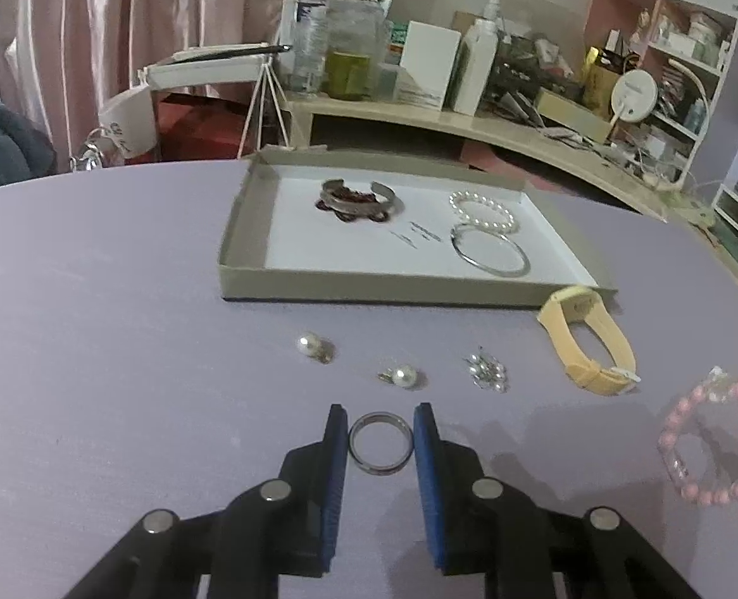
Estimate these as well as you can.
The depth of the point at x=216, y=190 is 33.9 cm.
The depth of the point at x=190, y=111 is 65.9 cm.
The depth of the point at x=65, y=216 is 28.3 cm.
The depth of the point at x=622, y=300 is 31.0 cm.
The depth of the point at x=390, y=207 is 34.1 cm.
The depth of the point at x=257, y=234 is 28.7 cm.
